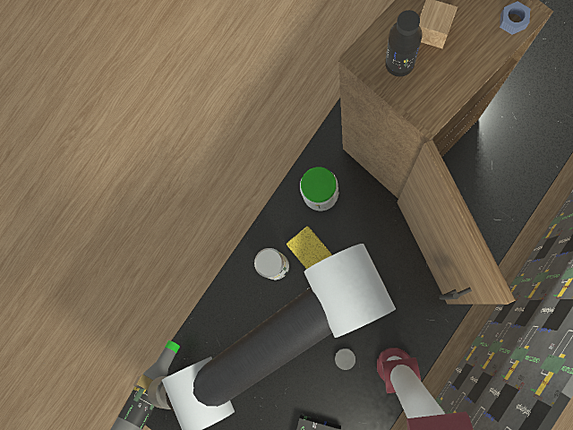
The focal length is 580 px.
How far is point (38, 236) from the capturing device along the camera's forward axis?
86.85 inches

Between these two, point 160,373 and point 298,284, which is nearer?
point 160,373

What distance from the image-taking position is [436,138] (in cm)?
105.6

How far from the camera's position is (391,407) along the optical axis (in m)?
1.332

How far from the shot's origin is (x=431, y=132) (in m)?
0.884

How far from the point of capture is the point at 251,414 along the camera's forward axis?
4.473ft

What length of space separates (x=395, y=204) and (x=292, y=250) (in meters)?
0.273

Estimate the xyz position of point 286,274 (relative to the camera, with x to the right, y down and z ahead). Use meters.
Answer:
(-0.001, 0.144, 1.399)

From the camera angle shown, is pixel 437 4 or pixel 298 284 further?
pixel 298 284

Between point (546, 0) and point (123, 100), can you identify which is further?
point (123, 100)

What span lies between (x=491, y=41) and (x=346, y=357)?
763 mm

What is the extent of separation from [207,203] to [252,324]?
845 millimetres

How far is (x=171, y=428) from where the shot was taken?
1.378m

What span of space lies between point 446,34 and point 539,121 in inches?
25.78

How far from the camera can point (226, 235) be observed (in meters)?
2.127

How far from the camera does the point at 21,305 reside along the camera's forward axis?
7.128ft

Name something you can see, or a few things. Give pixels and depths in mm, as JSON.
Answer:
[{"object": "cylinder", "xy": [345, 358], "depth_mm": 1337}, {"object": "bottle", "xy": [139, 399], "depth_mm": 1241}, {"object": "nut", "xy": [515, 10], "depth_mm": 887}]

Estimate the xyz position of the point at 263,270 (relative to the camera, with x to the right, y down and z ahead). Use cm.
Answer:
(-5.1, 12.4, 128.8)
